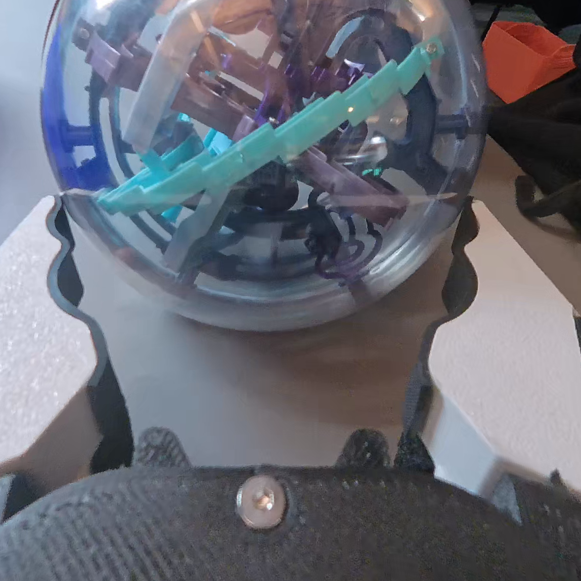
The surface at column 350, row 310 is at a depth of 5 in.
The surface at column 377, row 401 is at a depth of 7 in.
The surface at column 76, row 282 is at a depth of 4 in.
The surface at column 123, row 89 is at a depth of 4 in.
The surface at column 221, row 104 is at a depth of 4 in.
